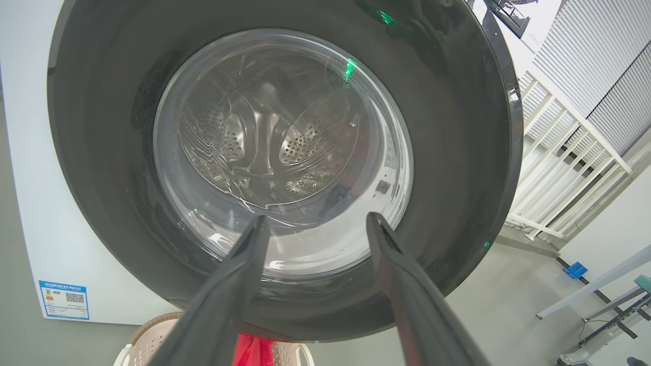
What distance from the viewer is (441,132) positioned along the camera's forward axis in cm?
23.7

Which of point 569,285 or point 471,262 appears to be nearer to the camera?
point 471,262

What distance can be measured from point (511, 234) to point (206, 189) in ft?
5.501

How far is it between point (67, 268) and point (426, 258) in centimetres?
48.9

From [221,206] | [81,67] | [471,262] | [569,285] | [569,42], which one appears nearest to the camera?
[81,67]

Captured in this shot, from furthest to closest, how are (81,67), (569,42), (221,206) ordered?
(569,42), (221,206), (81,67)

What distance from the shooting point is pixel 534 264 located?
1421 mm

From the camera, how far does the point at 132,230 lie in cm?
28.5

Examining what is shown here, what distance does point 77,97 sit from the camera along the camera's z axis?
20.6 cm

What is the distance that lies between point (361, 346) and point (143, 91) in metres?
0.690

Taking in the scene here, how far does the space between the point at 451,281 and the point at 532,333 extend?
107.2 centimetres

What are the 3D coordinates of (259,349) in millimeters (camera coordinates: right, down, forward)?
(-108, 282, 396)

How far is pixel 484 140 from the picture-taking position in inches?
8.55

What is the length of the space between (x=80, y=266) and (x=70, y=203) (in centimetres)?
11.9

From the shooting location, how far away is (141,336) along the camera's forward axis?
1.131ft

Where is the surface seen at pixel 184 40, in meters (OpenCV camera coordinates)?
(-0.132, -0.127, 0.226)

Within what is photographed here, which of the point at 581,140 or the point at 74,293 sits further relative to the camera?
the point at 581,140

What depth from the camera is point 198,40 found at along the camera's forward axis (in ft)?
0.763

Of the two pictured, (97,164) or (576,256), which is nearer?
(97,164)

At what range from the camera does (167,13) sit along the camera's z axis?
7.91 inches

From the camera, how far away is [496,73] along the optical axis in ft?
0.625

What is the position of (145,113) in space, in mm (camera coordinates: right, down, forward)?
(-189, -67, 253)

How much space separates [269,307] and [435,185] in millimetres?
260
